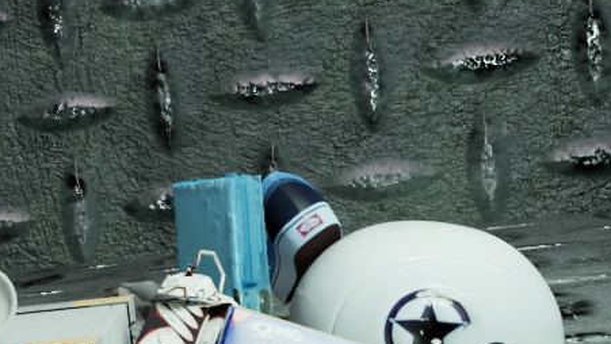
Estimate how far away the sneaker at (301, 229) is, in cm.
125.4
